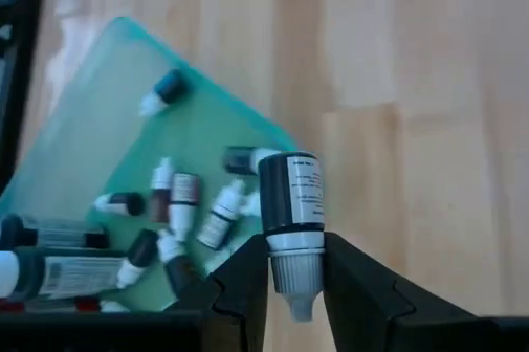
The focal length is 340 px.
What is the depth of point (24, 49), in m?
0.397
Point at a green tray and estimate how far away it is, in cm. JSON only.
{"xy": [100, 148], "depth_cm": 28.2}
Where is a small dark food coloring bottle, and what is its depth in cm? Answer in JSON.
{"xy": [183, 276], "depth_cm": 22.8}
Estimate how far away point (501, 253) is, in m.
0.164
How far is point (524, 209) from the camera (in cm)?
16.3
